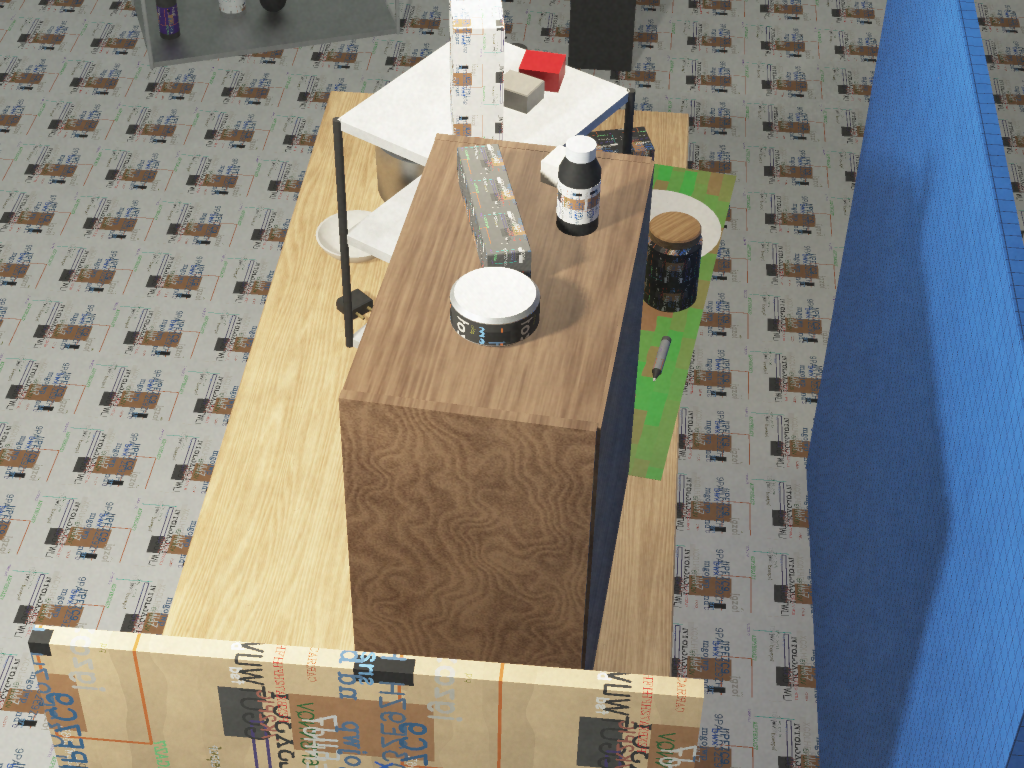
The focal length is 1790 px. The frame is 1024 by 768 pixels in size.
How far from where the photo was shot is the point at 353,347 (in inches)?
93.81

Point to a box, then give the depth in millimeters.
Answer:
(492, 209), 1772 millimeters

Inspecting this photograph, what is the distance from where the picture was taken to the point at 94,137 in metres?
4.08

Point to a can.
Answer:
[494,306]

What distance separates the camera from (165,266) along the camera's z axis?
372.7cm

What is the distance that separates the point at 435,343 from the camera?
167.9cm

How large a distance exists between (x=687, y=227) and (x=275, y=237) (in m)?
1.60

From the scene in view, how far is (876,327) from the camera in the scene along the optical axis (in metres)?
2.53

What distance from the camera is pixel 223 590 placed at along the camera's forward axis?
2.06m

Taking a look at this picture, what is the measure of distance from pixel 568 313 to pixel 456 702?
1.279 feet

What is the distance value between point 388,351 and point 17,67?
9.610 ft

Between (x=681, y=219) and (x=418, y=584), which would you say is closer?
(x=418, y=584)

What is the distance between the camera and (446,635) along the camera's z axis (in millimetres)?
1811

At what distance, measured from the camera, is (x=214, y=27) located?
4.42m

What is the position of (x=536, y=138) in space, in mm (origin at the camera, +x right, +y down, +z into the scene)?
(29, -291, 2127)

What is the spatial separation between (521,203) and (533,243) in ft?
0.23

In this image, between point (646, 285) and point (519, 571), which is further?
point (646, 285)

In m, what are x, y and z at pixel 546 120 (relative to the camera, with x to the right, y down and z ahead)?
(0.041, -0.317, 2.157)

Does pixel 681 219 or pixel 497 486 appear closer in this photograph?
pixel 497 486
